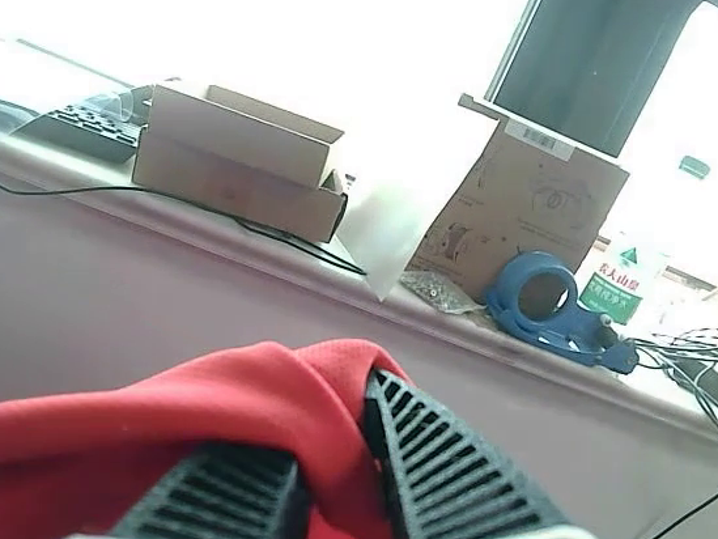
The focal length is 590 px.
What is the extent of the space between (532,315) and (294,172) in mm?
308

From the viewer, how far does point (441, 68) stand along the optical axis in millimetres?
1020

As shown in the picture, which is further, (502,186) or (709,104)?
(709,104)

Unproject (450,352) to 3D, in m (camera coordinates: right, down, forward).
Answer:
(0.093, 0.085, 0.603)

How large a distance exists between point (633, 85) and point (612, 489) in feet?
2.076

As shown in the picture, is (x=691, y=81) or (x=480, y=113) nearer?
(x=480, y=113)

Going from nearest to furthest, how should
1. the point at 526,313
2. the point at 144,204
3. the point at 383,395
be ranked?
the point at 383,395
the point at 144,204
the point at 526,313

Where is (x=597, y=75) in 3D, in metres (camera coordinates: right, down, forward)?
(0.380, -0.310, 0.946)

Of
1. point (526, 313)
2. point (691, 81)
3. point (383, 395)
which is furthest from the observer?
point (691, 81)

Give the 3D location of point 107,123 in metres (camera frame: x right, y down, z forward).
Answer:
(-0.271, -0.157, 0.653)

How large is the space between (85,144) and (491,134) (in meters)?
0.400

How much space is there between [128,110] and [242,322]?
0.334 meters

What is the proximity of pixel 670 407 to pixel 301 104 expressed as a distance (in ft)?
2.420

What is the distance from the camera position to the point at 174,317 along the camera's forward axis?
582 mm

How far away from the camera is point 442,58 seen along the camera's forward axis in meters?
1.015

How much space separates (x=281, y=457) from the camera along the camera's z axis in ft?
0.334

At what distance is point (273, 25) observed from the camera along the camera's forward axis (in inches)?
39.54

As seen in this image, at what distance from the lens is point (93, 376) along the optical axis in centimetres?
59.6

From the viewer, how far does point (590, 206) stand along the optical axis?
64.3 cm

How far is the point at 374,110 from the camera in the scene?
103.9cm

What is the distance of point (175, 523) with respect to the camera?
8.5cm

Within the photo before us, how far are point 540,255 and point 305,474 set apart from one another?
0.583m

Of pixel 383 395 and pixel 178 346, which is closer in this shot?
pixel 383 395
